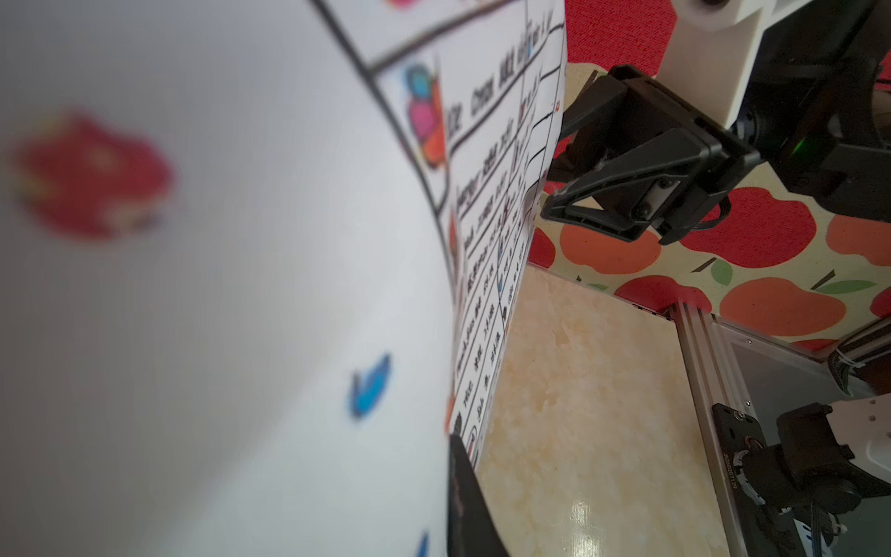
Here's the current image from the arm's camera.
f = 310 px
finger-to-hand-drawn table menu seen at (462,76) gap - 92 millimetres
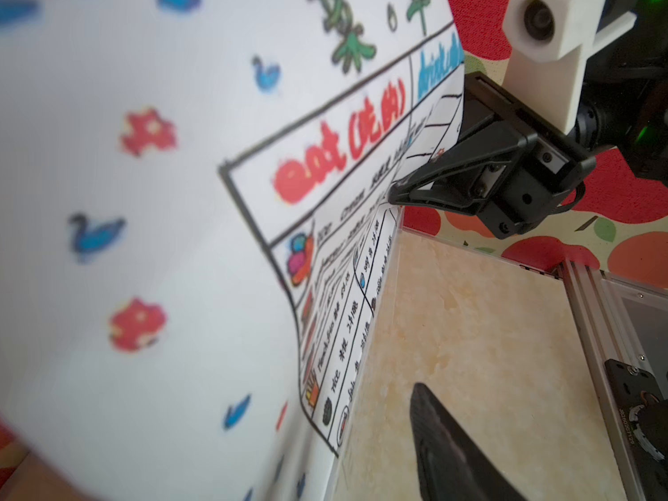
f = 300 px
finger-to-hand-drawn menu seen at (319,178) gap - 68 millimetres
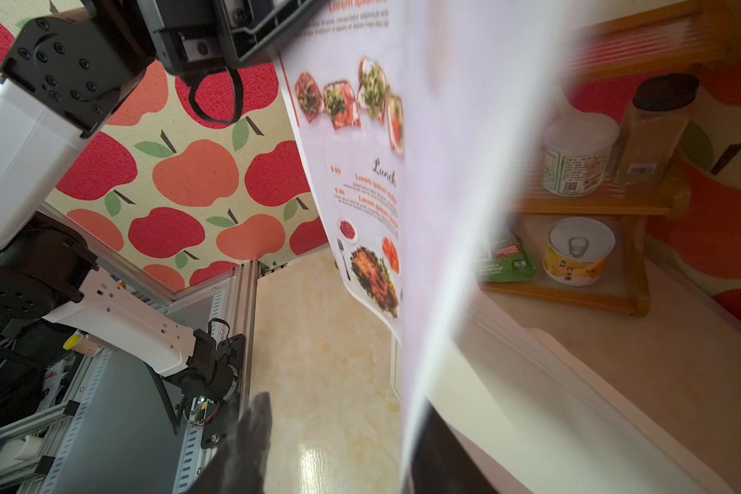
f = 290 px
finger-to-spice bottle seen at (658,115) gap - 418 millimetres
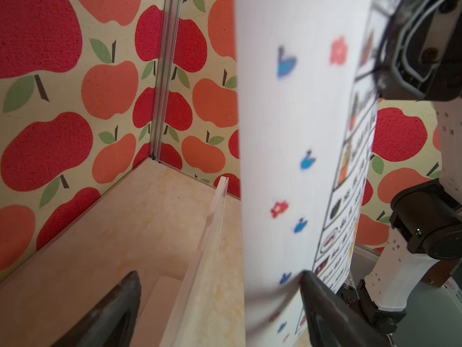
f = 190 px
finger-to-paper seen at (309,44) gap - 95 millimetres
